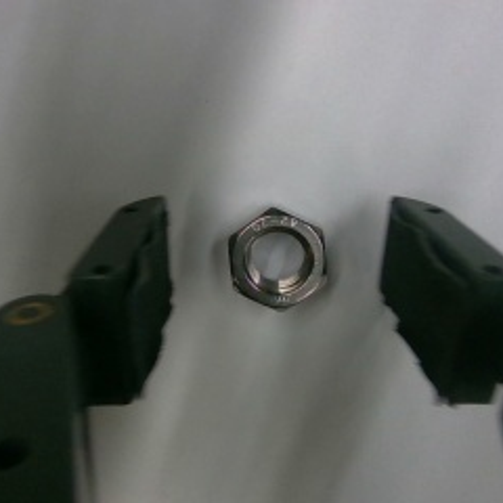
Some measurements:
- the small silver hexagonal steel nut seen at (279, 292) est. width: 2 centimetres
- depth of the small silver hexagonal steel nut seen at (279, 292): 10 centimetres
